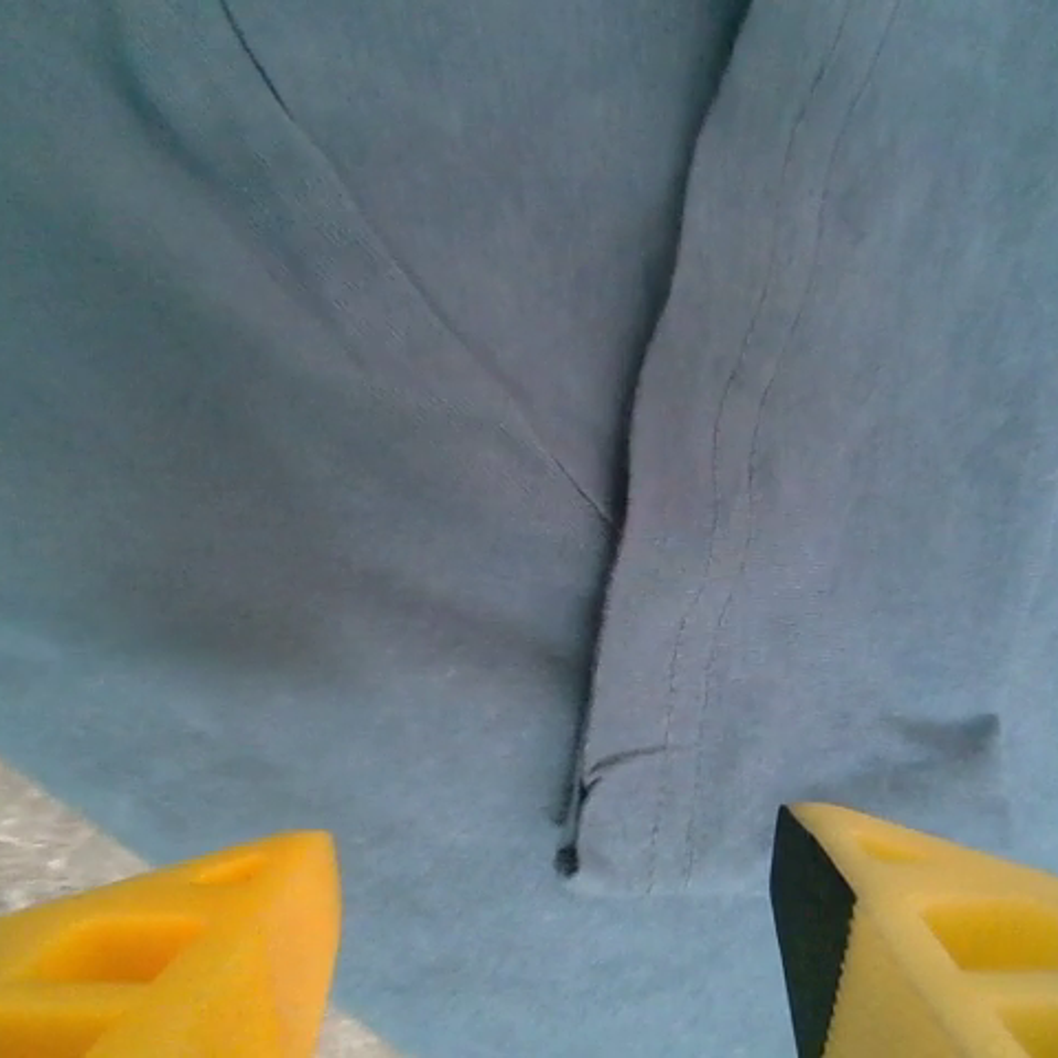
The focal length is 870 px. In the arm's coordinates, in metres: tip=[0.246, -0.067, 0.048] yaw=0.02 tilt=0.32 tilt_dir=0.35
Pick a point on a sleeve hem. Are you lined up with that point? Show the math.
Sleeve hem: pixel (697, 664)
Where the gripper would land: (473, 671)
Gap right in the image ≈ 0.036 m
Gap up in the image ≈ -0.005 m
Image right, in the arm's axes = (cos(yaw), sin(yaw)) = (cos(0.02), sin(0.02)) = (1.000, 0.020)
Image up, in the arm's axes = (-sin(yaw), cos(yaw)) = (-0.020, 1.000)
Move = gap right × image right + gap up × image up = 0.036 × (1.000, 0.020) + (-0.005) × (-0.020, 1.000) = (0.036, -0.004) m
Goal = tip + move = (0.246, -0.067) + (0.036, -0.004) = (0.282, -0.071) m
Distance to move = √(0.036² + (-0.004)²) = 0.036 m
Lined up (within 0.02 m)? 0.036 ≥ 0.02, so no
